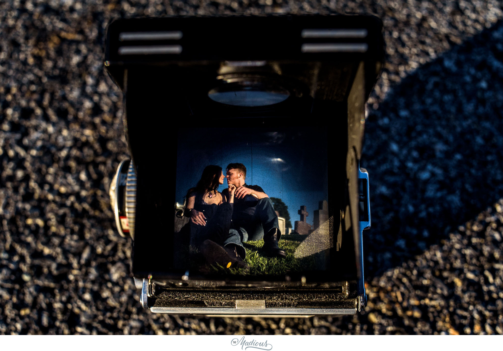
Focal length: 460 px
How far is the medium format camera from me, looking through this camera?
Answer:
Seen from the camera, the medium format camera lies at a depth of 16.3 cm.
How far should the jaws open to grab the medium format camera?
Answer:
From the image, the width of the medium format camera is estimated at 10.2 cm.
Tell me how wide the camera ground glass screen is.
Answer:
The camera ground glass screen has a width of 5.3 cm.
Give me the direct distance from the camera ground glass screen at (252, 200) to the medium format camera at (245, 160).
Answer:
The estimated distance from the medium format camera at (245, 160) to the camera ground glass screen at (252, 200) is 1.4 cm.
